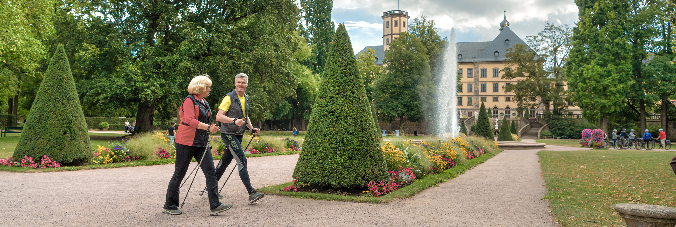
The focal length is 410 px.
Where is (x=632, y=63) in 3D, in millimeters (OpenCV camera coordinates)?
(24521, -4137, 33781)

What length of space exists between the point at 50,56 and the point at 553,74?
54.7 meters

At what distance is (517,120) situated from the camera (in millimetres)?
50594

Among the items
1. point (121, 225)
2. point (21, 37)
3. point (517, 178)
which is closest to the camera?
point (121, 225)

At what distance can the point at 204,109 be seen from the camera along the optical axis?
484 cm

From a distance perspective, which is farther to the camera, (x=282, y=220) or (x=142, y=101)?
(x=142, y=101)

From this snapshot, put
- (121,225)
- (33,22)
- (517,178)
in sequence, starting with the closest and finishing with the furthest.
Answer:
1. (121,225)
2. (517,178)
3. (33,22)

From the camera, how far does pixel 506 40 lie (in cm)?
6975

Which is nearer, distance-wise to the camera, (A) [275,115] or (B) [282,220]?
(B) [282,220]

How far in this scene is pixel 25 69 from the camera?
72.0ft

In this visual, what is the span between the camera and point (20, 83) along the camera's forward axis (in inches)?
995

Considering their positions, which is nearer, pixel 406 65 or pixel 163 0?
pixel 163 0

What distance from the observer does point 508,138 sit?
29.3 metres

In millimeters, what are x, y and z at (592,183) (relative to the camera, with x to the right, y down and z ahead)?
(5211, 1435, 8328)

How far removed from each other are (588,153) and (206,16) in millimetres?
19973

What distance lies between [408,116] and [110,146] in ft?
120

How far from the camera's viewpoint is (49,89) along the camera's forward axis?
9852mm

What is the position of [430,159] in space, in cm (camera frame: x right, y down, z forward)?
(219, 109, 964)

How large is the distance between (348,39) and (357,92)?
1.05m

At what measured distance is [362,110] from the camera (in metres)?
6.46

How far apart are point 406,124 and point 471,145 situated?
34726 millimetres

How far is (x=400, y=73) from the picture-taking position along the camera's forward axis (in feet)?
147

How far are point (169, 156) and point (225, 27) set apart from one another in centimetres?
1018
